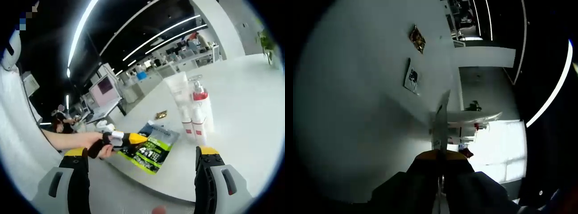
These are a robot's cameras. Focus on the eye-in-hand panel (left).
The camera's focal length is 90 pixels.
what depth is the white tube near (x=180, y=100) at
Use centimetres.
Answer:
23.0 cm.
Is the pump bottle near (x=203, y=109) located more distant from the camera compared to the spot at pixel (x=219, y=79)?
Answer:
Nope.
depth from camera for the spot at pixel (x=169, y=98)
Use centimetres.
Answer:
60.3 cm.
